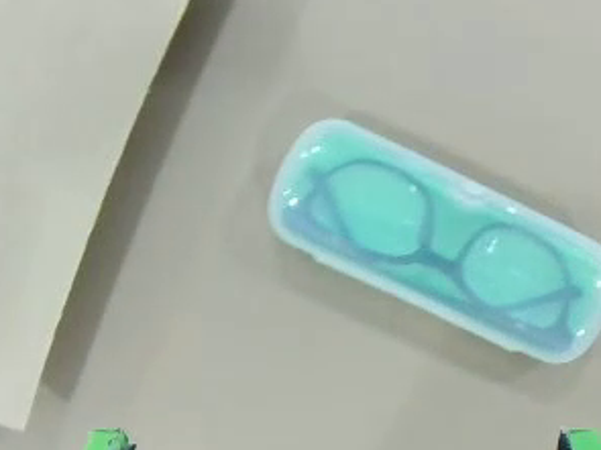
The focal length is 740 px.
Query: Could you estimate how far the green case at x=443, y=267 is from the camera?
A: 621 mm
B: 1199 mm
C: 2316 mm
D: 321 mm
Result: D
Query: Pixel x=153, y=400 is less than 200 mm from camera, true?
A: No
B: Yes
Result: A
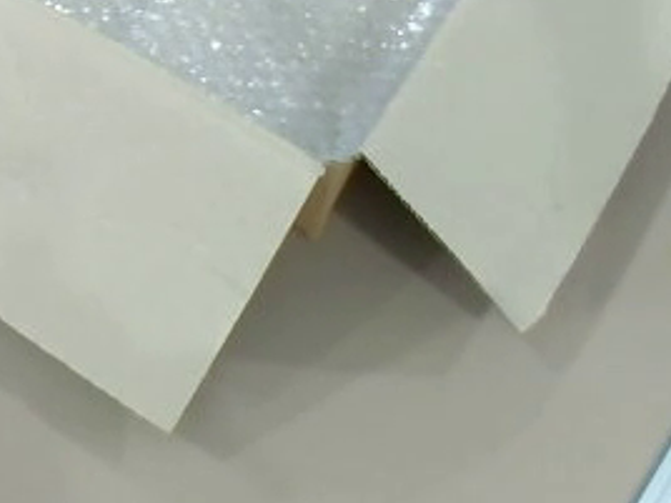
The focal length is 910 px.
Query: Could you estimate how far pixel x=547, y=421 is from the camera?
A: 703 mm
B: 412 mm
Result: B
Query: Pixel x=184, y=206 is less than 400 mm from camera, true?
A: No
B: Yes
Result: B
